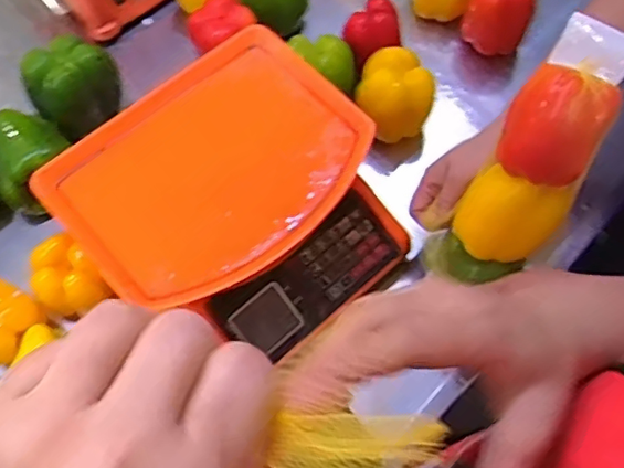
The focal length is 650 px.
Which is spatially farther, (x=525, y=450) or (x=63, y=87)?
(x=63, y=87)

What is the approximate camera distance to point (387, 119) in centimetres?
74.8

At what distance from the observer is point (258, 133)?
65.8cm

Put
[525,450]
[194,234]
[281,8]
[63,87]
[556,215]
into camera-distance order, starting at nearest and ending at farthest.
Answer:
[525,450] < [556,215] < [194,234] < [63,87] < [281,8]

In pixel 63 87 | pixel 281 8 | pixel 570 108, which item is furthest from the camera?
pixel 281 8

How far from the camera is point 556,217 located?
550 mm

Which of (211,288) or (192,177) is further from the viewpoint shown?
(192,177)

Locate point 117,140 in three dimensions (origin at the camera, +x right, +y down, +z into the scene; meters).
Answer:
(-0.197, -0.095, 0.657)

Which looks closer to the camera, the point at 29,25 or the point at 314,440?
the point at 314,440

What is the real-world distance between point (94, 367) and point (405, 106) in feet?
1.997

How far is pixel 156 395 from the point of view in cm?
17.0

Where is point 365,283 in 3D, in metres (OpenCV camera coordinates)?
(0.056, 0.052, 0.684)

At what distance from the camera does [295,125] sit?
65.6 cm

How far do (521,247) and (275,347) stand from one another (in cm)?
25.0

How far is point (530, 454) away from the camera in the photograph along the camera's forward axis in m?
0.264

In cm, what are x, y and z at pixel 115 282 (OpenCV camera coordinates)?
(-17.6, 4.3, 58.1)

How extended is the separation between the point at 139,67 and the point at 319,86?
36.7cm

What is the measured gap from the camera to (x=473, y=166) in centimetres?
61.5

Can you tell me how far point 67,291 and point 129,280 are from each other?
0.106 m

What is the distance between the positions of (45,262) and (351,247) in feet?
1.007

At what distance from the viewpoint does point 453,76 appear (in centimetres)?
87.8

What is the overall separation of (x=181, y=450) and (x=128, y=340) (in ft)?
0.118

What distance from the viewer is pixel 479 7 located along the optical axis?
791mm
